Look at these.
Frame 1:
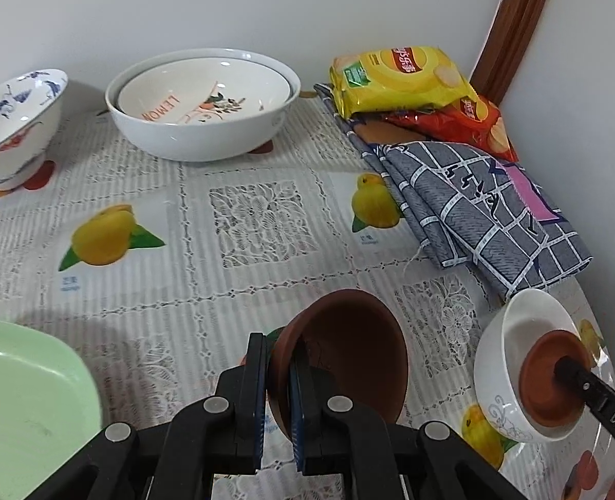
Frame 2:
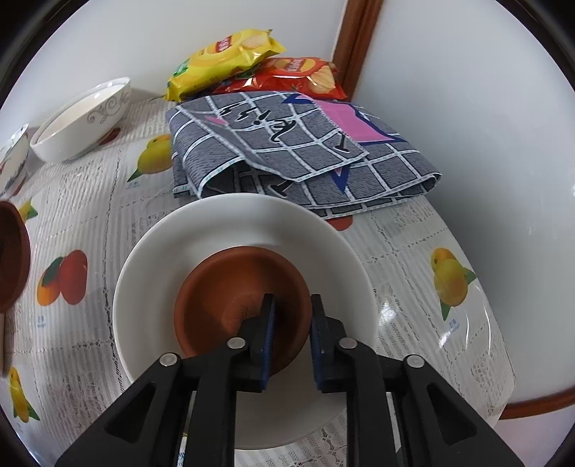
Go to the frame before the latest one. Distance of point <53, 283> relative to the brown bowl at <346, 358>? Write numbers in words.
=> two hundred fourteen millimetres
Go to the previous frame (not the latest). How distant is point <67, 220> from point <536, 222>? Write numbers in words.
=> four hundred ninety-four millimetres
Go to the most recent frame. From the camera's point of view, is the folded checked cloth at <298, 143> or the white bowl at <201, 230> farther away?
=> the folded checked cloth
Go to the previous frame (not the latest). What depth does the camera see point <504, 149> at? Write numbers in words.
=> three hundred sixty-two millimetres
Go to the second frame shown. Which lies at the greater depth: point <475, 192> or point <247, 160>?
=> point <475, 192>
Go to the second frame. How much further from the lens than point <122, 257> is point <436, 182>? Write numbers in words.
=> fifty-five millimetres
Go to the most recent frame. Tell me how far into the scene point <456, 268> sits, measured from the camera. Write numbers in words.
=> one hundred ninety millimetres
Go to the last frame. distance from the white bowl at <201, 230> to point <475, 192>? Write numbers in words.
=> three hundred eighty-five millimetres
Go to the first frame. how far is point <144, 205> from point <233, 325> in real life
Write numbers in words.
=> one hundred twenty-seven millimetres
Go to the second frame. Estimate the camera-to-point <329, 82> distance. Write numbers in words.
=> two hundred forty-nine millimetres
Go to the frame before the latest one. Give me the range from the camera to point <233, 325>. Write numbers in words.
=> two hundred two millimetres
